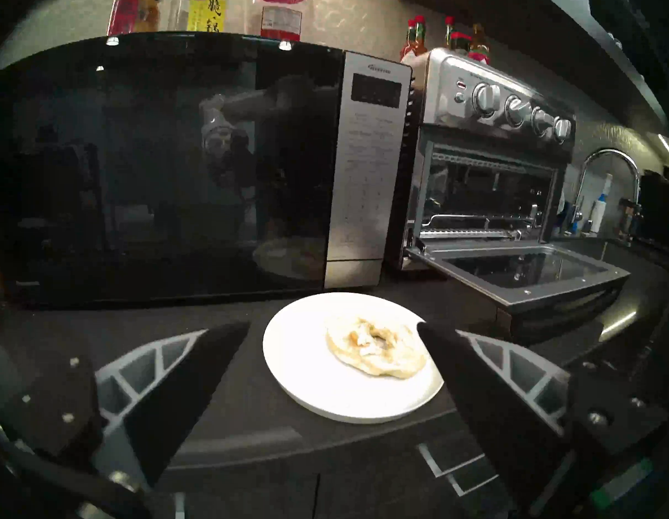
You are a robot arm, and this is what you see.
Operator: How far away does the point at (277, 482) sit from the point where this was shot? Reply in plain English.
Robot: Estimated at 18.7 cm.
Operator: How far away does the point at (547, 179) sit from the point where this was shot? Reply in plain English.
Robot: The depth is 48.5 cm.
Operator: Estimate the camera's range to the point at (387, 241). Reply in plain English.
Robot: That's 44.9 cm.
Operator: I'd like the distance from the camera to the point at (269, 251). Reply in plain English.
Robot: Around 32.9 cm.
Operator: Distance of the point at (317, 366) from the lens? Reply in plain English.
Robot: Around 25.5 cm.
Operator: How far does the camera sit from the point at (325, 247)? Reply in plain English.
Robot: About 35.0 cm from the camera.
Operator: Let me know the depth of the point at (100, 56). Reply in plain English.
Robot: Depth: 19.3 cm.
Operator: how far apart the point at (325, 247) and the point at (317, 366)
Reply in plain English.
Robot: About 15.1 cm, straight-line.
